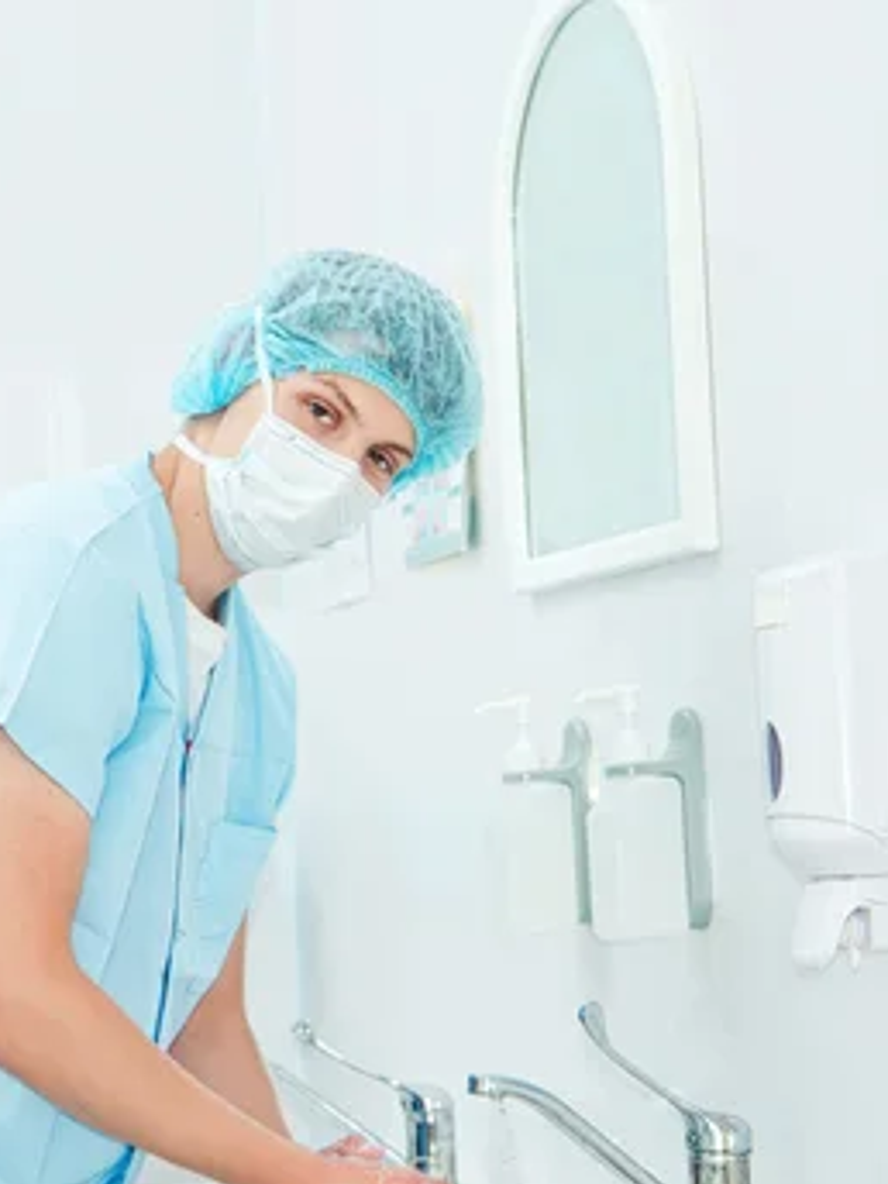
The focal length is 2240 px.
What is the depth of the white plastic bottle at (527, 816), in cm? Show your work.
Edges: (527, 694), (559, 932)
Real span ≈ 19.2 cm
Span in the image = √((559 - 527)² + (932 - 694)²) = 240 px
Distance = focal length · real span / span in the image = 2240 · 19.2 / 240 = 179.2 cm
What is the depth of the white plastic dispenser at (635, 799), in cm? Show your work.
Edges: (635, 687), (647, 939)
Real span ≈ 18.9 cm
Span in the image = √((647 - 635)² + (939 - 687)²) = 252 px
Distance = focal length · real span / span in the image = 2240 · 18.9 / 252 = 168.0 cm
